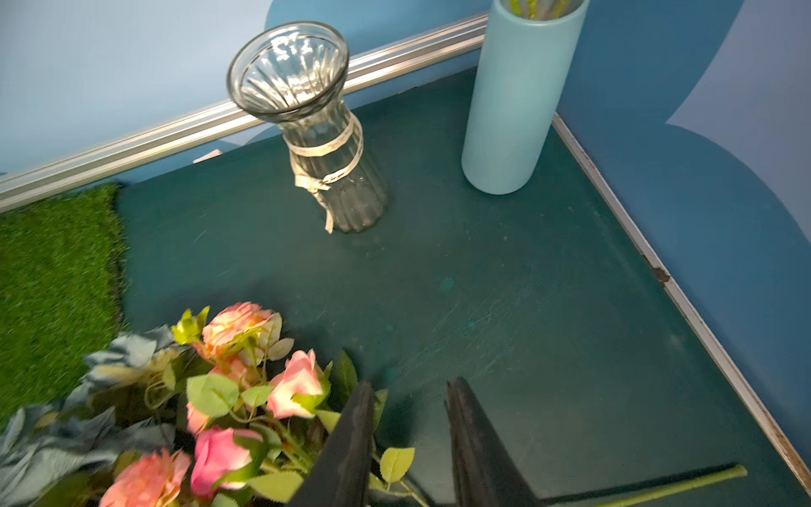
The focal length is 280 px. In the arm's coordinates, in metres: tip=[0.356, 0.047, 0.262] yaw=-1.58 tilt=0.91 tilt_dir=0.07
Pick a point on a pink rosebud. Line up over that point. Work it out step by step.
Pink rosebud: at (297, 381)
Going straight down, the gripper lands at: (434, 391)
Offset right in the picture: about -0.140 m
Offset up in the picture: about 0.009 m
Picture right, in the arm's axes = (cos(yaw), sin(yaw)) = (cos(-1.58), sin(-1.58)) = (-0.009, -1.000)
Picture up, in the arm's axes = (-sin(yaw), cos(yaw)) = (1.000, -0.009)
Move = offset right * picture right + offset up * picture up = -0.140 * (-0.009, -1.000) + 0.009 * (1.000, -0.009) = (0.010, 0.140) m
Goal = tip + move = (0.356, 0.047) + (0.010, 0.140) = (0.366, 0.187) m
Length of the move = sqrt(0.010^2 + 0.140^2) = 0.140 m
Lined up to begin with (within 0.02 m)? 0.140 >= 0.02, so no
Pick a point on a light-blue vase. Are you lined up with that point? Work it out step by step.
Light-blue vase: at (528, 50)
Going straight down, the gripper lands at: (434, 391)
Offset right in the picture: about 0.087 m
Offset up in the picture: about 0.231 m
Picture right, in the arm's axes = (cos(yaw), sin(yaw)) = (cos(-1.58), sin(-1.58)) = (-0.009, -1.000)
Picture up, in the arm's axes = (-sin(yaw), cos(yaw)) = (1.000, -0.009)
Move = offset right * picture right + offset up * picture up = 0.087 * (-0.009, -1.000) + 0.231 * (1.000, -0.009) = (0.230, -0.089) m
Goal = tip + move = (0.356, 0.047) + (0.230, -0.089) = (0.586, -0.042) m
Length of the move = sqrt(0.230^2 + (-0.089)^2) = 0.247 m
Lined up (within 0.02 m)? 0.247 >= 0.02, so no
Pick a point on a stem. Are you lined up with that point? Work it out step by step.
Stem: at (682, 486)
Going straight down, the gripper lands at: (434, 391)
Offset right in the picture: about 0.232 m
Offset up in the picture: about -0.074 m
Picture right, in the arm's axes = (cos(yaw), sin(yaw)) = (cos(-1.58), sin(-1.58)) = (-0.009, -1.000)
Picture up, in the arm's axes = (-sin(yaw), cos(yaw)) = (1.000, -0.009)
Move = offset right * picture right + offset up * picture up = 0.232 * (-0.009, -1.000) + (-0.074) * (1.000, -0.009) = (-0.076, -0.231) m
Goal = tip + move = (0.356, 0.047) + (-0.076, -0.231) = (0.280, -0.184) m
Length of the move = sqrt((-0.076)^2 + (-0.231)^2) = 0.243 m
Lined up (within 0.02 m)? 0.243 >= 0.02, so no
